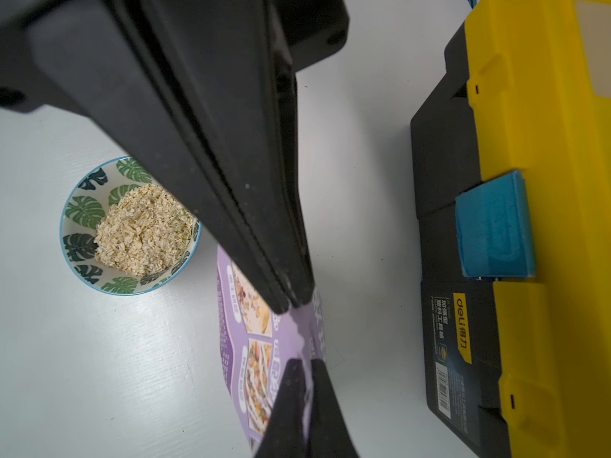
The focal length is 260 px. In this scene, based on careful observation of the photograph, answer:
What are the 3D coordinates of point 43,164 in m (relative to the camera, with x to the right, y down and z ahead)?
(-0.296, -0.068, 0.287)

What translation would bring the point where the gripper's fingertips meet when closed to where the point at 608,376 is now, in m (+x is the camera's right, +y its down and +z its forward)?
(0.151, 0.019, 0.034)

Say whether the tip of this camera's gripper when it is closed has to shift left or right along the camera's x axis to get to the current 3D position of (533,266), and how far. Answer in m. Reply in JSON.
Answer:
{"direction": "right", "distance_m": 0.141}

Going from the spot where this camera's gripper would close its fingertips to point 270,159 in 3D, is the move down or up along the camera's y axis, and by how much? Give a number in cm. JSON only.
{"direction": "up", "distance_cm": 6.4}

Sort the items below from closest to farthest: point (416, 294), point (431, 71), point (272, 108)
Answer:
1. point (272, 108)
2. point (416, 294)
3. point (431, 71)

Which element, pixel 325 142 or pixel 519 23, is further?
pixel 325 142

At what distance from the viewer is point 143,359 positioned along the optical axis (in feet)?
0.88

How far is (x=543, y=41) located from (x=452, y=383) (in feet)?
0.84

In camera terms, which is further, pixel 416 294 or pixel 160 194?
pixel 416 294

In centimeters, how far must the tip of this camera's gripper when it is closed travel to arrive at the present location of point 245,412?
6.3

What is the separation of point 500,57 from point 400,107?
0.551ft

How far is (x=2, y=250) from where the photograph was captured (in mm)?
269

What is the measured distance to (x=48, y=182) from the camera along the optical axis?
0.935 feet

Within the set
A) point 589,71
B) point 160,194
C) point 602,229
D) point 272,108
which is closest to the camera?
point 272,108

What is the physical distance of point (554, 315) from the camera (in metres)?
0.15

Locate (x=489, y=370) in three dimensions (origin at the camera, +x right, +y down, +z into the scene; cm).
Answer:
(13.5, 9.7, 19.1)

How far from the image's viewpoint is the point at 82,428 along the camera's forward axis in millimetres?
252

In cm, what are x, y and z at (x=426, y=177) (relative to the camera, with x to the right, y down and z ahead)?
(13.9, -5.5, 29.6)

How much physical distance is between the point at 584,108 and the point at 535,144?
0.03 meters

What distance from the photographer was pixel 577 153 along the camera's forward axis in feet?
0.49

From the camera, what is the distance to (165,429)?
25.9 cm

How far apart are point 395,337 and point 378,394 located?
0.193ft

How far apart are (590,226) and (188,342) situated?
33.0cm

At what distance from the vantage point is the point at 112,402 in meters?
0.26

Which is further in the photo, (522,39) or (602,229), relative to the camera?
(522,39)

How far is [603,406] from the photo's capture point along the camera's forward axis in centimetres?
13.1

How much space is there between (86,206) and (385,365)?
0.35m
